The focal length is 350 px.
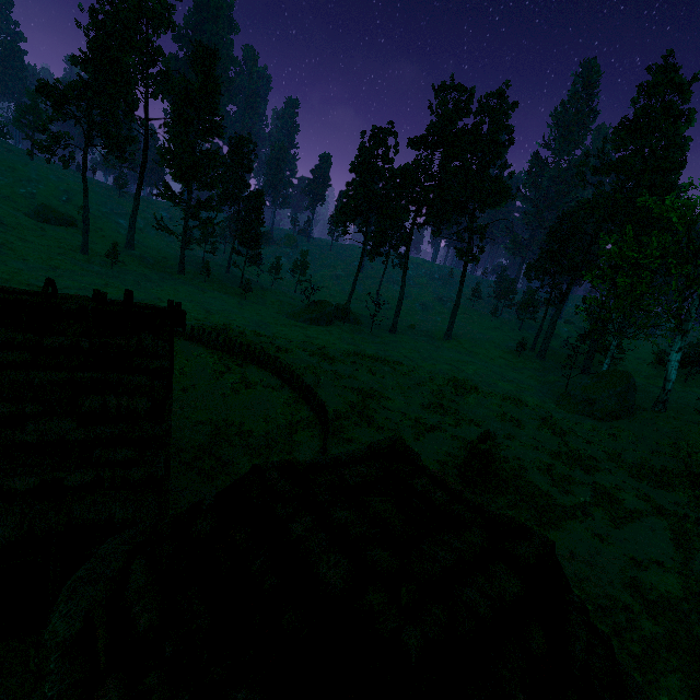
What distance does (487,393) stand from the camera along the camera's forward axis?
113ft

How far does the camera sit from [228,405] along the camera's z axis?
72.5 ft

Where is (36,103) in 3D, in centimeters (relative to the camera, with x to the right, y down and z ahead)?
(-6558, -5162, 7325)

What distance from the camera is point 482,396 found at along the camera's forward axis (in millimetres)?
33438

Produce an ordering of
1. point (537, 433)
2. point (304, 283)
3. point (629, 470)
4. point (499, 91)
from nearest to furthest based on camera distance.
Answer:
1. point (629, 470)
2. point (537, 433)
3. point (499, 91)
4. point (304, 283)

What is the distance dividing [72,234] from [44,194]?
17.8 meters

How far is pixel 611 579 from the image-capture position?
13.2 metres

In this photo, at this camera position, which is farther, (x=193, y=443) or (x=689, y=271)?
(x=689, y=271)

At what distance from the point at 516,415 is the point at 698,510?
41.3 feet

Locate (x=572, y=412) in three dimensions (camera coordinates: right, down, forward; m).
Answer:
(22.00, 6.22, 34.59)

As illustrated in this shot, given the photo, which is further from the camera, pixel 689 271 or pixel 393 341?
pixel 393 341

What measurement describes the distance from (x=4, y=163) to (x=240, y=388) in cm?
7944

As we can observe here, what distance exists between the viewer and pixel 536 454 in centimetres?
2350

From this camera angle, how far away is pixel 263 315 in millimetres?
49125

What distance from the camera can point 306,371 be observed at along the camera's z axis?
26.8 meters

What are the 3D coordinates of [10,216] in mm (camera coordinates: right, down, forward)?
(-47758, -18842, 49219)

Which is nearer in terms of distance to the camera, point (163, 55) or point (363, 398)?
point (363, 398)

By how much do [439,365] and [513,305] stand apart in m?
46.4

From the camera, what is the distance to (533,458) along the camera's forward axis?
22.6 m

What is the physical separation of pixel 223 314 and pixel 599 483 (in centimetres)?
3849

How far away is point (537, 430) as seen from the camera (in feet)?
93.7

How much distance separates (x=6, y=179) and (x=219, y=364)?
69.5 metres

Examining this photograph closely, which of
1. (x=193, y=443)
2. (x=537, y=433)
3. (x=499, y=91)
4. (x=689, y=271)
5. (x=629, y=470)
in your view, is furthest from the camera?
(x=499, y=91)
